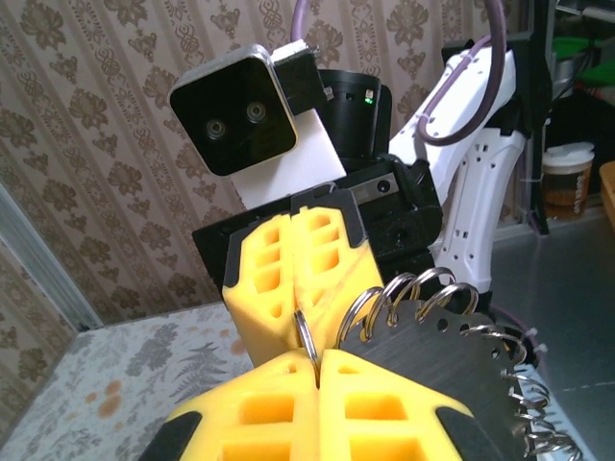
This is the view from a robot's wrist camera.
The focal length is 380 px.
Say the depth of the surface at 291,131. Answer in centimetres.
15.5

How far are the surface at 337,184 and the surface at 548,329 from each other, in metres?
0.534

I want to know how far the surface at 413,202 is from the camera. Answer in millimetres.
173

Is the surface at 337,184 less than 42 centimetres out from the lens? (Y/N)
Y

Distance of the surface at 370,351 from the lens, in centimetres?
10.3

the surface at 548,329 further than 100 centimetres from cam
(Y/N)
N

